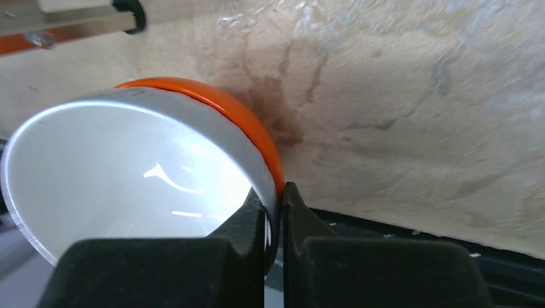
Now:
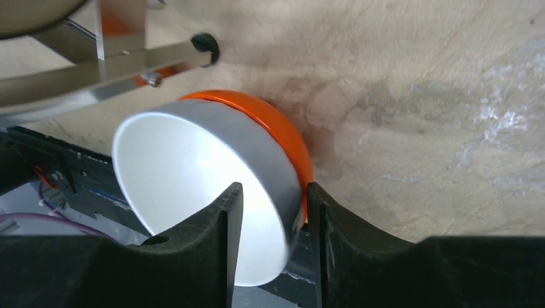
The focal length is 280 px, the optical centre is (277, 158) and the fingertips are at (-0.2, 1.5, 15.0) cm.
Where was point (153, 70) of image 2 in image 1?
[40, 29]
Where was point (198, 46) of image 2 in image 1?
[118, 8]
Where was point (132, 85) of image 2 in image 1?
[13, 47]
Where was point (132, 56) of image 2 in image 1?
[19, 19]
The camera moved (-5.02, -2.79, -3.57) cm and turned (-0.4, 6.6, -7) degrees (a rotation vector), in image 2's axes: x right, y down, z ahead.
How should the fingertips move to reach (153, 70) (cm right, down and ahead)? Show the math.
Same point in image 1: (40, 29)
Lens distortion: small
Without the rotation = (40, 29) rotated by (0.4, -6.6, 7) degrees = (-2, -21)
Shift in x = -2 - 153 = -155 px
Pixels from centre = -2 - 277 = -279 px
Depth = (focal length * move right - pixels from centre * move ahead) / shift = (280 * (-5.02) - (-279) * (-3.57)) / (-155) = (-1405.6 - 996.03) / (-155) = -2401.63 / (-155) = 15.5 cm
Right of the camera = (x - centre x) * depth / focal length = (153 - 277) * 15.5 / 280 = -6.9 cm
Down from the camera = (y - centre y) * depth / focal length = (70 - 158) * 15.5 / 280 = -4.9 cm
From the fingertips = (right, down, depth) - fingertips = (-6.9, -4.9, 15.5) - (-0.2, 1.5, 15.0) = (-6.7, -6.4, 0.5) cm
Would closing now pinch that exact spot? no
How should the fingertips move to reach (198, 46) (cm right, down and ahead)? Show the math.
Same point in image 1: (118, 8)
Lens distortion: small
Without the rotation = (118, 8) rotated by (0.4, -6.6, 7) degrees = (93, -27)
Shift in x = 93 - 198 = -105 px
Pixels from centre = 93 - 277 = -184 px
Depth = (focal length * move right - pixels from centre * move ahead) / shift = (280 * (-5.02) - (-184) * (-3.57)) / (-105) = (-1405.6 - 656.88) / (-105) = -2062.48 / (-105) = 19.6 cm
Right of the camera = (x - centre x) * depth / focal length = (198 - 277) * 19.6 / 280 = -5.5 cm
Down from the camera = (y - centre y) * depth / focal length = (46 - 158) * 19.6 / 280 = -7.8 cm
From the fingertips = (right, down, depth) - fingertips = (-5.5, -7.8, 19.6) - (-0.2, 1.5, 15.0) = (-5.3, -9.3, 4.6) cm
Would closing now pinch that exact spot? no
